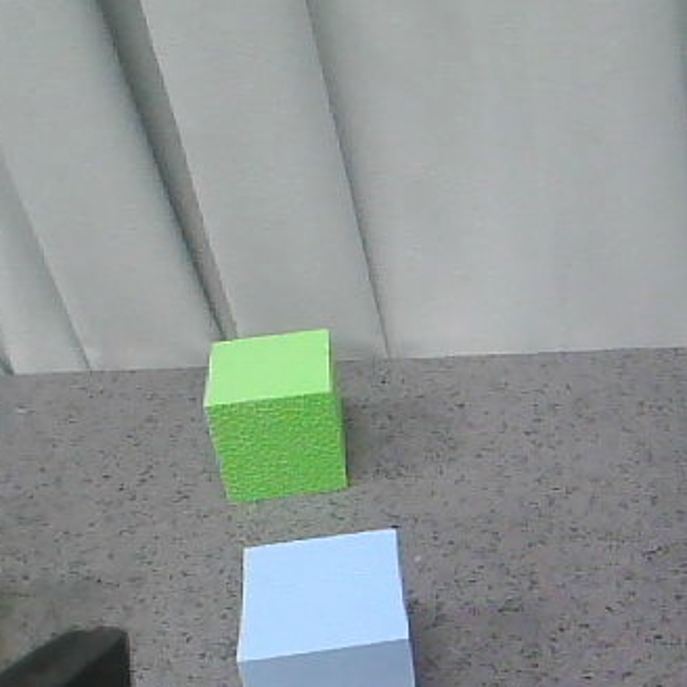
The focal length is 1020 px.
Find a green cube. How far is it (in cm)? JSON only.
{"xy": [273, 403], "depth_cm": 48.8}
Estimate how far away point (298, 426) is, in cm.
49.9
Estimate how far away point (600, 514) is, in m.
0.50
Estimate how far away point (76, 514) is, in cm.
52.3
